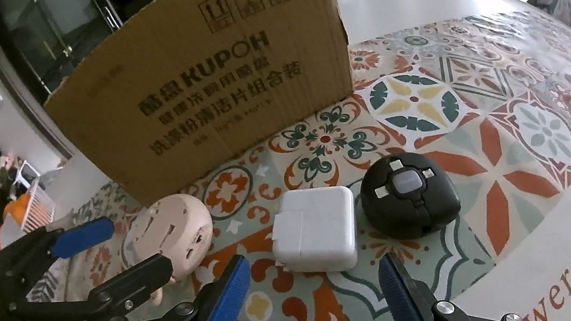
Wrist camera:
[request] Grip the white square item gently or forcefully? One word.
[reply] Gently
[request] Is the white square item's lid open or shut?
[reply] It appears to be shut.
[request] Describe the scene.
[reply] Three small gadgets, one pale pink, one white and one black, sit in a row on a surface with a colourful floral tile pattern. A brown cardboard box with printed text is behind them. Black gripper fingers with blue parts reach in from the bottom.
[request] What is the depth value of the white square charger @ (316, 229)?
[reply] about 12.9 centimetres
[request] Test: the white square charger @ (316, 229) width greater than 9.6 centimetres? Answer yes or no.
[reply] no
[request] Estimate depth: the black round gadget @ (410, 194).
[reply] about 12.8 centimetres
